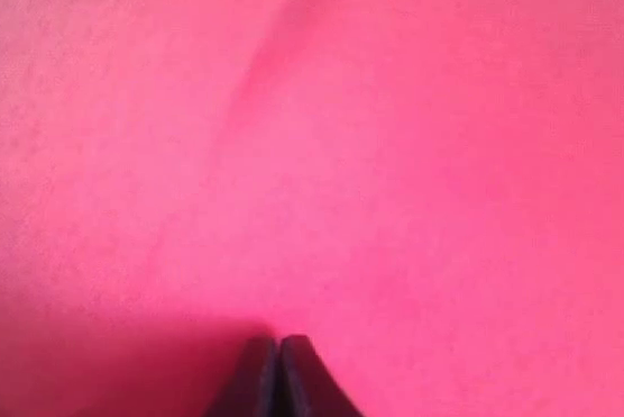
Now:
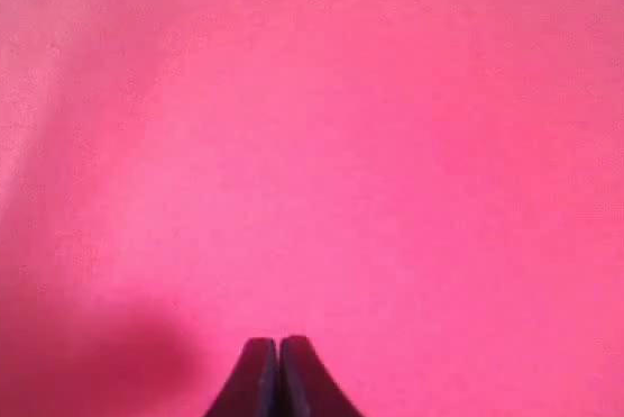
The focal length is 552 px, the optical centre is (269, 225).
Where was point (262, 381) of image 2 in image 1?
on the gripper
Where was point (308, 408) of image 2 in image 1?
on the gripper
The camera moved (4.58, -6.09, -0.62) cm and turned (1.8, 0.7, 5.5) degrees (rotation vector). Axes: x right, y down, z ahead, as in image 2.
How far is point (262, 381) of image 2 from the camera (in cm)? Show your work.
Match in image 1: it moves with the camera, so can't triangulate
Depth by eye ≈ 9.4 cm
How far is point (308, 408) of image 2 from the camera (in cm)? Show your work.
Match in image 1: it moves with the camera, so can't triangulate
Depth by eye ≈ 8.6 cm
